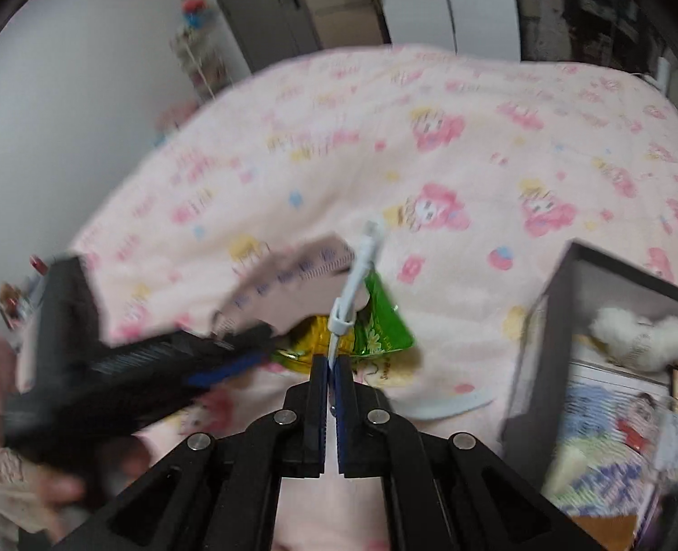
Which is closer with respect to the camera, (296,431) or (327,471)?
(296,431)

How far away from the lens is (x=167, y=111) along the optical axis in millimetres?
1582

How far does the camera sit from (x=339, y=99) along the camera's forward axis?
54.3 centimetres

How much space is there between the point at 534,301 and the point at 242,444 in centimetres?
26.0

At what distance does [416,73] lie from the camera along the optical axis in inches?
21.01

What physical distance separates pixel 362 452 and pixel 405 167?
0.353m

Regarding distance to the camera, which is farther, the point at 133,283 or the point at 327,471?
the point at 133,283

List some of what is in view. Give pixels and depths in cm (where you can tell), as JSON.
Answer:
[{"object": "pink blanket", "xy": [491, 160], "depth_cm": 32.2}, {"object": "plain pale wall", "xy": [84, 92]}]

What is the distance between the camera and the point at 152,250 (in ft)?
1.239

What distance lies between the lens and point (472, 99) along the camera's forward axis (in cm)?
37.7

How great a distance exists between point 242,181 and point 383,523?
17.49 inches

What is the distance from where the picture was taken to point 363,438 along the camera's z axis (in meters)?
0.073

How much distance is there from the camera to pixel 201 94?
1.806m

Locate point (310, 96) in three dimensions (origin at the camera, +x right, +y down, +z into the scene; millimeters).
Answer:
(-68, -451, 594)

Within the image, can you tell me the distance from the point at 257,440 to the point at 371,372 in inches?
6.50

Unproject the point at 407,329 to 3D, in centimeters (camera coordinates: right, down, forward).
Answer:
(5.4, 4.3, 21.5)

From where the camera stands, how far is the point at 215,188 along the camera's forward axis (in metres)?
0.418
